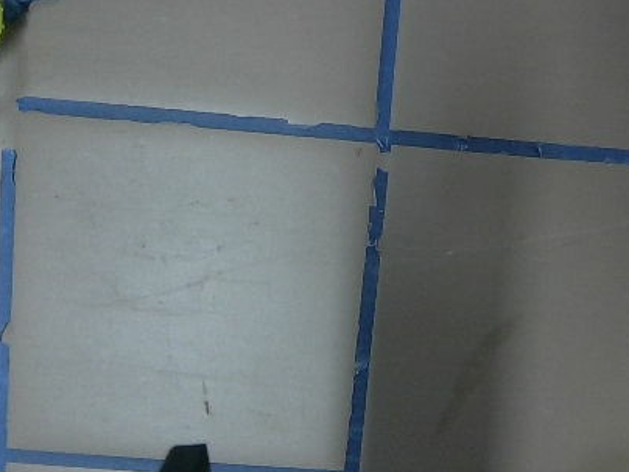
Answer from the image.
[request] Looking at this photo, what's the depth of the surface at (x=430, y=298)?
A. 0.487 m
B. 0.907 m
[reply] A. 0.487 m
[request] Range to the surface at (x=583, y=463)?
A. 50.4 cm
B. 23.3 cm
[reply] A. 50.4 cm
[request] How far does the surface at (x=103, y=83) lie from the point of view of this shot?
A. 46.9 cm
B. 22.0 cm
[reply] A. 46.9 cm
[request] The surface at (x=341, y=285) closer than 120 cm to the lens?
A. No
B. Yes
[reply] B. Yes
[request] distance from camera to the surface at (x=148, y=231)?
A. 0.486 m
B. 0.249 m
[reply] A. 0.486 m
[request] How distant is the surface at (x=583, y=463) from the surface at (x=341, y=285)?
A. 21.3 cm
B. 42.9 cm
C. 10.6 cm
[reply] A. 21.3 cm
